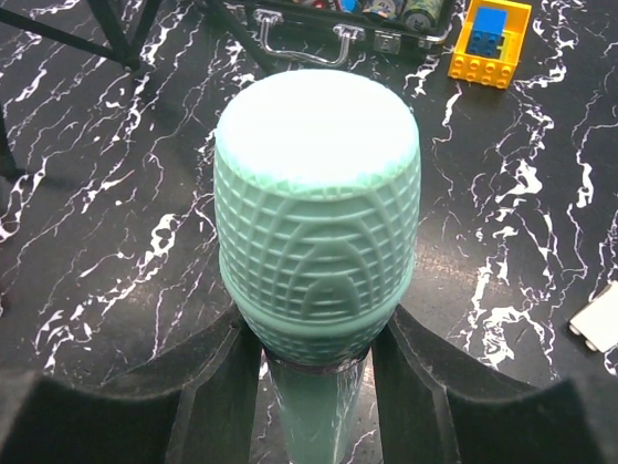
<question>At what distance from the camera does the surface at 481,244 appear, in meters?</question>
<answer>0.380m.</answer>
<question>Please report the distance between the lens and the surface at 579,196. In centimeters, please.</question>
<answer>It's about 39.5cm away.</answer>
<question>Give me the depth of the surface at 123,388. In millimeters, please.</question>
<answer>That's 67mm.</answer>
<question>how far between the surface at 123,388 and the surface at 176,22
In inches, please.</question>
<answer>approx 22.6in</answer>
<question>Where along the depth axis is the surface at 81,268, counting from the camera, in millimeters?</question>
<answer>I'd say 399mm.</answer>
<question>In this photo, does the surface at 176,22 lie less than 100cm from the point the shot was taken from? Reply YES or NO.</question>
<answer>YES</answer>
